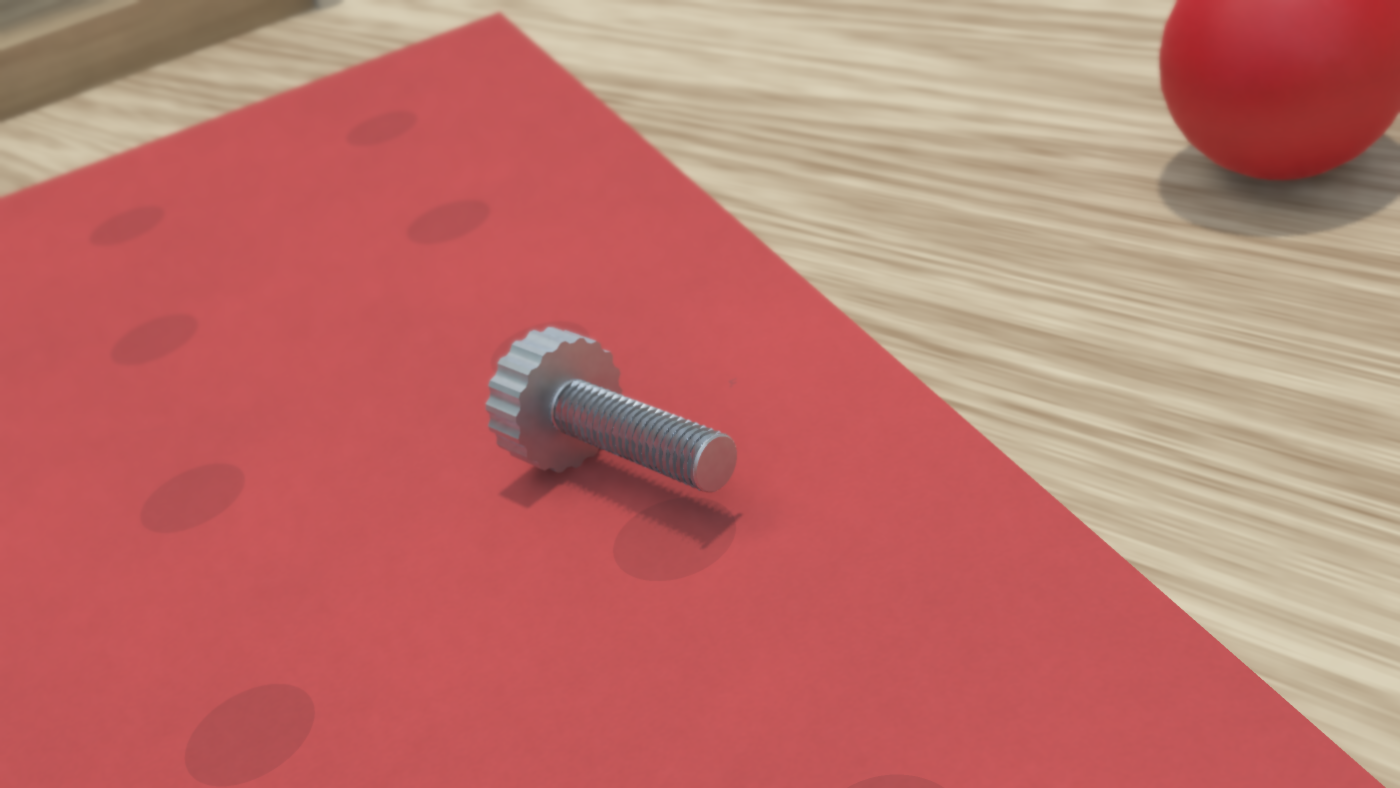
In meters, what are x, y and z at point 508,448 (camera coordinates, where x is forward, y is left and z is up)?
(0.212, 0.026, -0.007)

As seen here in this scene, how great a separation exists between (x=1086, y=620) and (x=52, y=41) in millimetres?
333

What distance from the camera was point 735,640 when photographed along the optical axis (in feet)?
0.60

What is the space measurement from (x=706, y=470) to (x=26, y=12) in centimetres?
31.5

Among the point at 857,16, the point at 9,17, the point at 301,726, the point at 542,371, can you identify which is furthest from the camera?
the point at 9,17

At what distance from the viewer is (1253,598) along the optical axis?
6.68 inches

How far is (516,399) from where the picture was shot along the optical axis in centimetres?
20.7

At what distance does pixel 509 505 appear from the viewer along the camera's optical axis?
21.4 cm

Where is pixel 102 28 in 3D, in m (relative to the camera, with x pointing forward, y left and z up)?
(0.405, 0.156, 0.096)

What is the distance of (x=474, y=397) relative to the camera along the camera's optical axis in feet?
0.79

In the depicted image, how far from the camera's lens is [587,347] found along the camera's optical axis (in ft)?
0.70

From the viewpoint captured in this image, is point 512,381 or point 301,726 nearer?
point 301,726

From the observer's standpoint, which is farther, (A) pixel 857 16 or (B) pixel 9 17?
(B) pixel 9 17

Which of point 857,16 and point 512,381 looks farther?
point 857,16

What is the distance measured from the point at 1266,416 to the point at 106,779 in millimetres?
149

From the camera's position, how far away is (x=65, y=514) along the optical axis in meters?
0.24

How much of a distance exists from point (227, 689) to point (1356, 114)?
0.17m

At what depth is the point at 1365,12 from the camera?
8.43 inches

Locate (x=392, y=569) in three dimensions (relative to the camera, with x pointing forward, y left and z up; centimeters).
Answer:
(20.8, 4.1, -2.4)

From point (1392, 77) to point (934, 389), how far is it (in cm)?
7.8

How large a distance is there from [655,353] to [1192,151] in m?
0.09

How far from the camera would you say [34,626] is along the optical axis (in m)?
0.22

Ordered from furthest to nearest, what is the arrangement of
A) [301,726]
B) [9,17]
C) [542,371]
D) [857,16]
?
[9,17] → [857,16] → [542,371] → [301,726]
